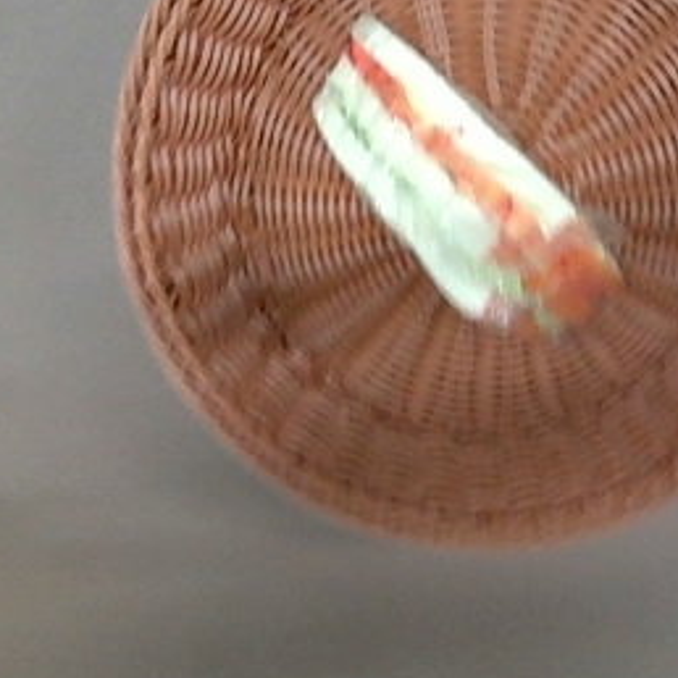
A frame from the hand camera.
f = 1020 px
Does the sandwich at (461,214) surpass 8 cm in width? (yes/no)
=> no
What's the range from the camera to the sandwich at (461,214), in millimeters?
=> It's about 344 mm away.
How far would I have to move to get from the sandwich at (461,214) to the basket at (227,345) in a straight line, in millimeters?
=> Roughly 149 mm.
